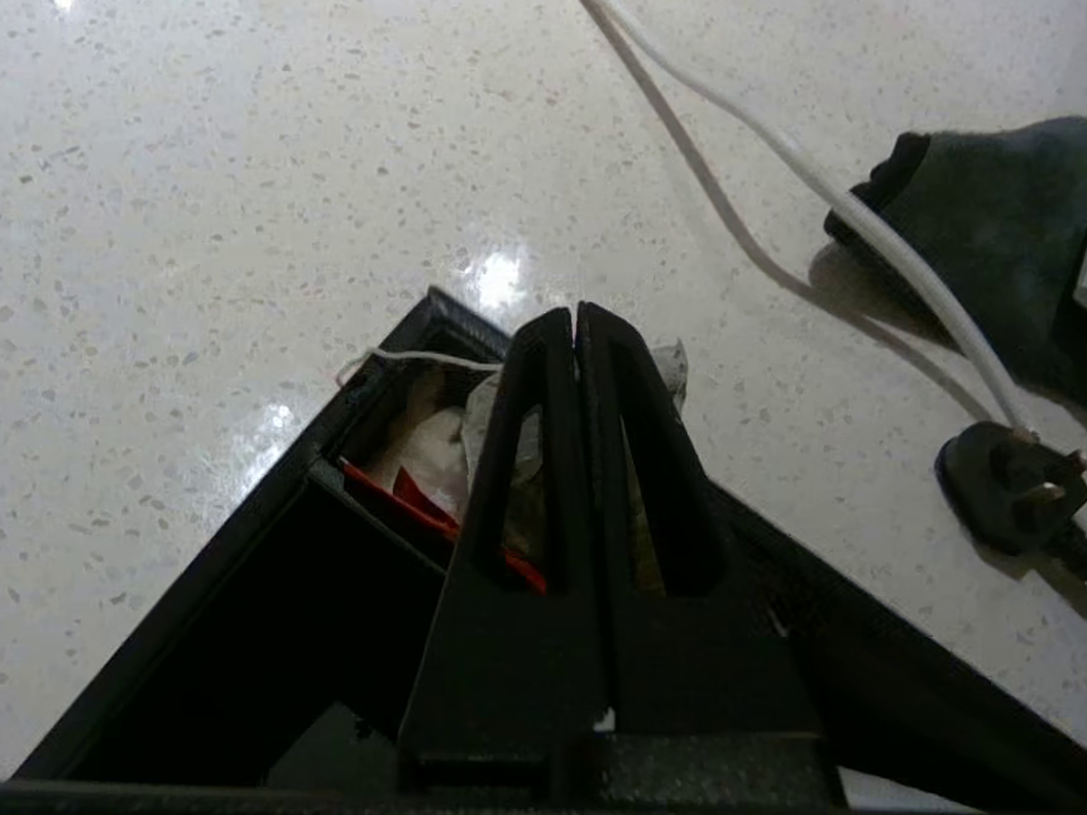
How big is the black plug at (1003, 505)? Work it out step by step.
Actual size: about 3.6 cm
Endpoints: (988, 545), (1030, 435)
Apparent size = sqrt((1030 - 988)^2 + (545 - 435)^2) = 118 px
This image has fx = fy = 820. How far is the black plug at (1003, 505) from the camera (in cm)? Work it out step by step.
Depth = focal length * actual size / apparent size = 820 * 3.6 / 118 = 25.0 cm
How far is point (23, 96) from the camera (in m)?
0.276
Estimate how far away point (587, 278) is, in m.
0.280
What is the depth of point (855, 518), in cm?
25.2
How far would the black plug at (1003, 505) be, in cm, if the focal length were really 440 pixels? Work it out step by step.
Depth = focal length * actual size / apparent size = 440 * 3.6 / 118 = 13.4 cm
